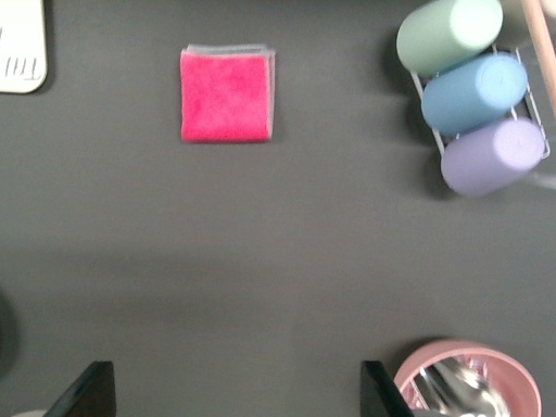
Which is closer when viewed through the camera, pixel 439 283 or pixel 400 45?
pixel 400 45

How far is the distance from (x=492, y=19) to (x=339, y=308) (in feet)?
1.335

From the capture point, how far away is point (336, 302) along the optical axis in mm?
623

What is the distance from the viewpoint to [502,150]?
17.13 inches

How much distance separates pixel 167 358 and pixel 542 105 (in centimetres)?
64.0

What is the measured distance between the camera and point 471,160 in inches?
18.65

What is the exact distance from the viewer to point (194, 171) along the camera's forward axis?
0.589m

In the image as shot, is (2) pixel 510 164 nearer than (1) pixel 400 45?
Yes

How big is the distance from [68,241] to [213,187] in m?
0.233

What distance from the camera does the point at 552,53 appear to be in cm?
40.0

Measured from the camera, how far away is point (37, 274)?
2.021 feet

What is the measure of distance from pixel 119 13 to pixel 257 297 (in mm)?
434

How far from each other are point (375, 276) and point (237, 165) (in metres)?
0.255

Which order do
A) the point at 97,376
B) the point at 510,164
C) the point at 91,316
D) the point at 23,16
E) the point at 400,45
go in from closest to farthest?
the point at 97,376 → the point at 510,164 → the point at 400,45 → the point at 23,16 → the point at 91,316

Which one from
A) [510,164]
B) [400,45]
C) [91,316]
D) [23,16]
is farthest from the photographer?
[91,316]

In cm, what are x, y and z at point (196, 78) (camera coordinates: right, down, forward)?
(-10.7, -16.8, 54.9)

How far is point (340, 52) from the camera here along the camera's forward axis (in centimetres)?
56.3

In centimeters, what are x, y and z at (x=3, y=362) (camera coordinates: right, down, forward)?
(-44.4, 24.8, 64.2)

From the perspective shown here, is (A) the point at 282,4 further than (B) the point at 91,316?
No

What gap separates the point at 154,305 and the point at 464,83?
0.501 meters

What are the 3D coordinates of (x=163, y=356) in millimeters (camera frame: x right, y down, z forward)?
(-179, 232, 638)

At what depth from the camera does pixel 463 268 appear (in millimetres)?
614

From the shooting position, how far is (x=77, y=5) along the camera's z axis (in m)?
0.552
